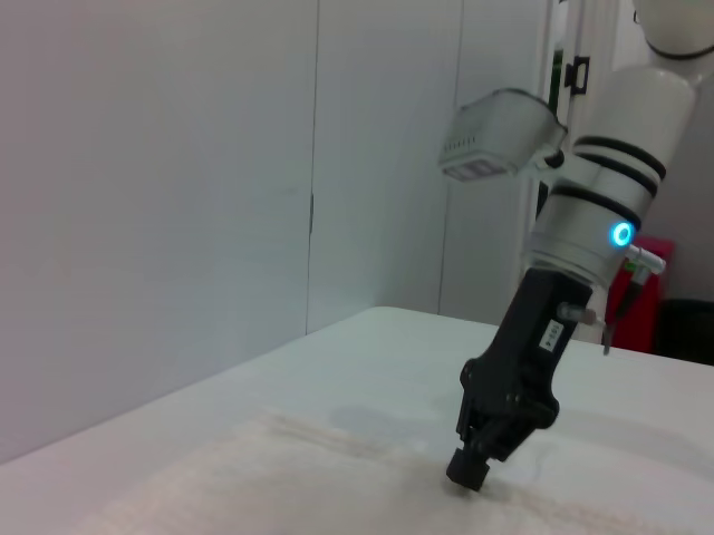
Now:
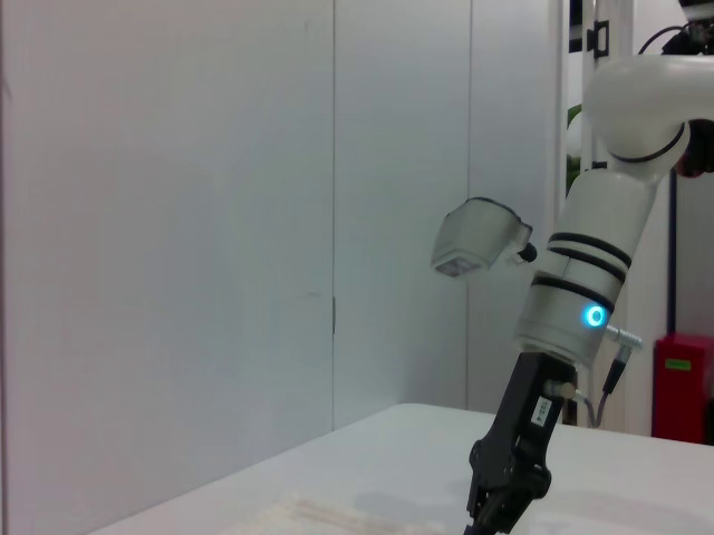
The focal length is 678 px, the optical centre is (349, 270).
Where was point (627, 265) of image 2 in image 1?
[661, 178]
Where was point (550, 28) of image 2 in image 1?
out of view
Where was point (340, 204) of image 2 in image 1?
[323, 89]
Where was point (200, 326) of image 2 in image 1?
[166, 222]
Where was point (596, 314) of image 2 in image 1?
[623, 232]
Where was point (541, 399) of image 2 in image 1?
[552, 323]
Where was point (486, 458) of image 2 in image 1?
[483, 381]
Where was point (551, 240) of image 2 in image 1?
[578, 143]
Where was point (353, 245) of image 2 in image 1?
[334, 137]
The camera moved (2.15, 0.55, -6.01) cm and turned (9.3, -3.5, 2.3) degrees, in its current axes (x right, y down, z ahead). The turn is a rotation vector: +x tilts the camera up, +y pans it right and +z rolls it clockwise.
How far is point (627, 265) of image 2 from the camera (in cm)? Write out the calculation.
Same point in image 1: (661, 178)
Lens distortion: small
With the camera's turn undone = (661, 178) rotated by (-9.3, 3.5, -2.3) degrees = (707, 274)
Shift in x = 707 - 627 = 80 px
Pixels from centre = 707 - 349 = 358 px
Depth = (focal length * move right - pixels from centre * move ahead) / shift = (678 * 2.15 - 358 * (-6.01)) / 80 = (1457.7 - (-2151.58)) / 80 = 3609.28 / 80 = 45.1 cm
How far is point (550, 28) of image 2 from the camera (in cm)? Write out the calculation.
Same point in image 1: out of view, so can't triangulate
Depth by eye: about 135.5 cm
